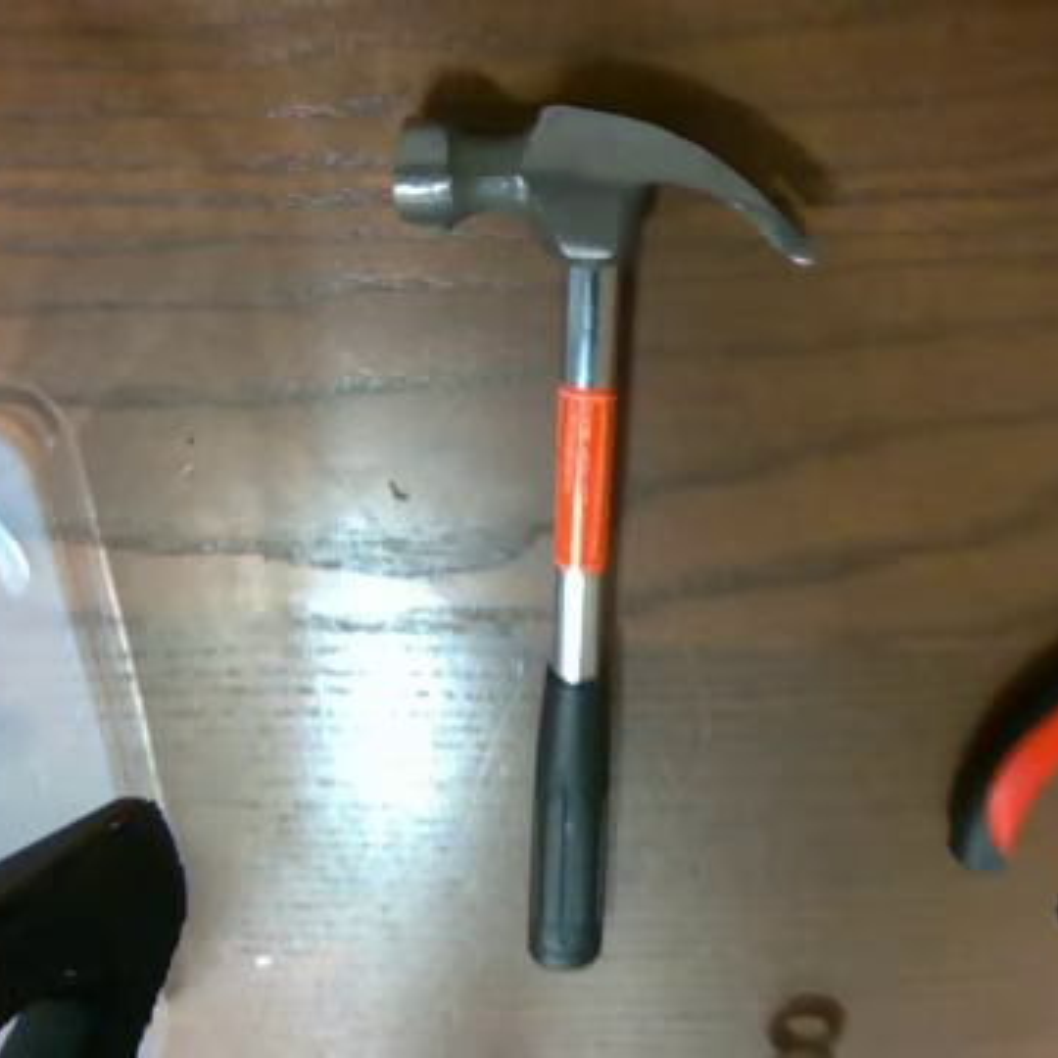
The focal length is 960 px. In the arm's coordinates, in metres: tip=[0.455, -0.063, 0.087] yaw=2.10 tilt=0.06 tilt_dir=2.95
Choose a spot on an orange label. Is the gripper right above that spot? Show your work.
Orange label: pixel (589, 407)
Going straight down, the gripper lands at: (592, 541)
Gap right in the image ≈ -0.001 m
Gap up in the image ≈ 0.026 m
Image right, in the arm's axes = (cos(yaw), sin(yaw)) = (cos(2.10), sin(2.10)) = (-0.505, 0.863)
Image up, in the arm's axes = (-sin(yaw), cos(yaw)) = (-0.863, -0.505)
Move = gap right · image right + gap up · image up = -0.001 · (-0.505, 0.863) + 0.026 · (-0.863, -0.505) = (-0.022, -0.014) m
Target = tip + move = (0.455, -0.063) + (-0.022, -0.014) = (0.433, -0.077) m
Distance to move = √((-0.022)² + (-0.014)²) = 0.026 m
Lined up (within 0.02 m)? 0.026 ≥ 0.02, so no
